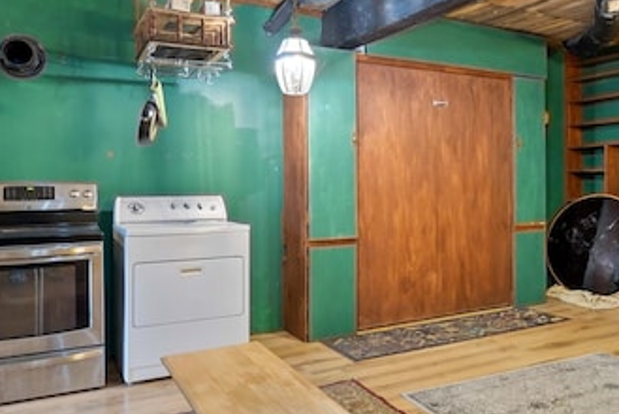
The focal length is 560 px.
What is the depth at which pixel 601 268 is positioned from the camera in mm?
5366

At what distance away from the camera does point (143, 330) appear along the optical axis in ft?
11.2

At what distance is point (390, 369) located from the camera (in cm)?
350

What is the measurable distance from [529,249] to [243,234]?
9.48ft

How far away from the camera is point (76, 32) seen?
12.7ft

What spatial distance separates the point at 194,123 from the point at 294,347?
1762mm

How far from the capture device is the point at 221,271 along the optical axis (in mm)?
3589

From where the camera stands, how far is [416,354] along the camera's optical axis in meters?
3.78

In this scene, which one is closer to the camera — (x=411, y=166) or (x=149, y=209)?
(x=149, y=209)

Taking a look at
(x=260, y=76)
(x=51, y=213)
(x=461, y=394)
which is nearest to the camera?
(x=461, y=394)

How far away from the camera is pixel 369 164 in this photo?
4.42 m

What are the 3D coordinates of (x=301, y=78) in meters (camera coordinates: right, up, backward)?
(-0.03, 0.76, -3.33)

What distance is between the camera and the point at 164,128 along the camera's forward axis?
4.06 m

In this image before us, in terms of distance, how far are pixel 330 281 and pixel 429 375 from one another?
1148 millimetres

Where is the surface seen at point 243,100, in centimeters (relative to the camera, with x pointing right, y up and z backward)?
(-47, 79, -428)

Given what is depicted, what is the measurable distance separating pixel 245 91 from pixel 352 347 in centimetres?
205

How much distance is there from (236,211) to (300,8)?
1581 mm

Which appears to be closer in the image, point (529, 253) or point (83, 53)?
point (83, 53)

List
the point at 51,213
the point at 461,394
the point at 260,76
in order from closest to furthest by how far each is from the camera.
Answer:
the point at 461,394
the point at 51,213
the point at 260,76

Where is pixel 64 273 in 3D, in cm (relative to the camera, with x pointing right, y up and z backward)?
(-136, -38, -332)

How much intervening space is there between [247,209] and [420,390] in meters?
1.93

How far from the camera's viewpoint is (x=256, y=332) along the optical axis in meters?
4.37

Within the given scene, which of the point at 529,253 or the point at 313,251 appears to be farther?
the point at 529,253
